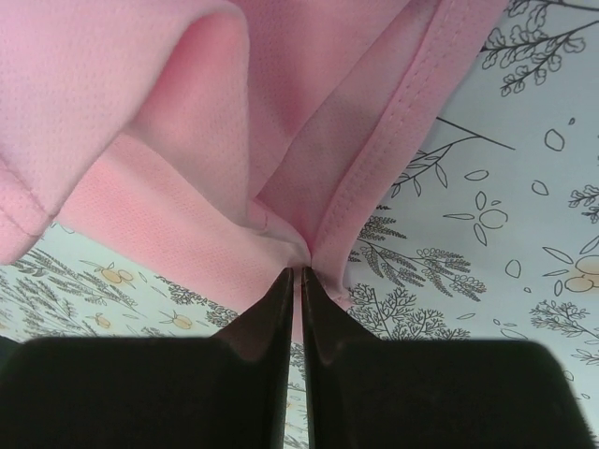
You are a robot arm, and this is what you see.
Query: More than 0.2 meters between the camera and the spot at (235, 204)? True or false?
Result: False.
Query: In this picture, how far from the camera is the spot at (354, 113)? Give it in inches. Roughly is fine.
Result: 4 inches.
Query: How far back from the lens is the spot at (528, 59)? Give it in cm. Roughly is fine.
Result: 9 centimeters.
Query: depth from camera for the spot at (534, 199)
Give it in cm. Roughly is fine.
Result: 11 centimeters.
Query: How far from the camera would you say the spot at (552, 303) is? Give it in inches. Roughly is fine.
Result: 5 inches.
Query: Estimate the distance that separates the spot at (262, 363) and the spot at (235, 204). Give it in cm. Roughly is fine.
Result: 6 centimeters.
